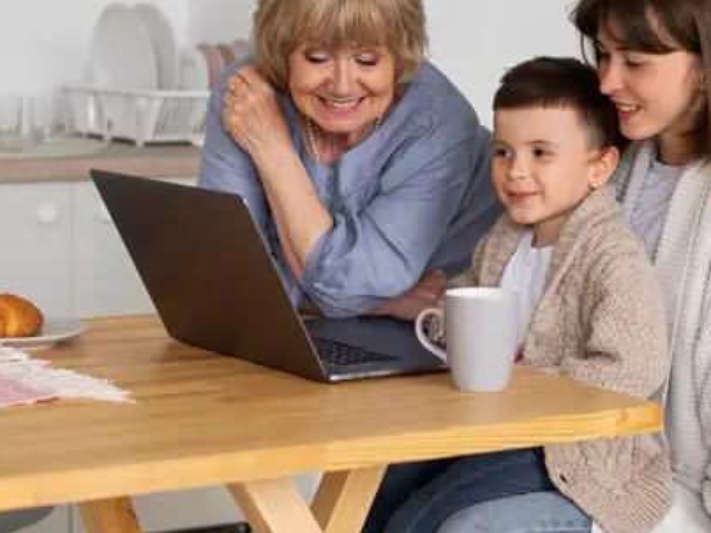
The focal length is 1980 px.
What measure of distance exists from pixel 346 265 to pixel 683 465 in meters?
0.50

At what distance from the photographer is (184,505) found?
4.11 metres

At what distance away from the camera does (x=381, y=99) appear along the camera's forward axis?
258 centimetres

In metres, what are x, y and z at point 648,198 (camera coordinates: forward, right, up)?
(2.43, 0.36, 0.08)

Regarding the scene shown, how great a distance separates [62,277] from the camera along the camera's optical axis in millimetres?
4014

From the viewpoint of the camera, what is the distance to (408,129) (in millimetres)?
2603

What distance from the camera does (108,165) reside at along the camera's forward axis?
13.2ft

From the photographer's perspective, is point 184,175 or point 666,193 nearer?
point 666,193

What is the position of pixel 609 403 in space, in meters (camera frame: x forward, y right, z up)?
(2.10, 0.27, -0.15)

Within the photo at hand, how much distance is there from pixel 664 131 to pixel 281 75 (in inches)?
20.5

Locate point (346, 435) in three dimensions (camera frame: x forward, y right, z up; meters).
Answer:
(1.94, -0.01, -0.16)

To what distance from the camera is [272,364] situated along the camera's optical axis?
7.47 feet

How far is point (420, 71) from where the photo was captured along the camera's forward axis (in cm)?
266

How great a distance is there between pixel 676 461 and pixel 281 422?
579 mm

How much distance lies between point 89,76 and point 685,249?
2.53m

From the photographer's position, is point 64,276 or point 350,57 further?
point 64,276

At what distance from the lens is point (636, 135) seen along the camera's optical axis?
7.68 ft

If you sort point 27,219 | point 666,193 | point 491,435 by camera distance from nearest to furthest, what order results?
point 491,435
point 666,193
point 27,219

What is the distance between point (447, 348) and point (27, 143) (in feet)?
7.63

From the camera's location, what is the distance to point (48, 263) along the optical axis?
3993mm

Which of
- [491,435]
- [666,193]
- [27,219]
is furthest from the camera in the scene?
[27,219]

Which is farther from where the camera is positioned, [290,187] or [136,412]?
[290,187]

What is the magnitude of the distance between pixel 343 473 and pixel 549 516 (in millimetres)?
241
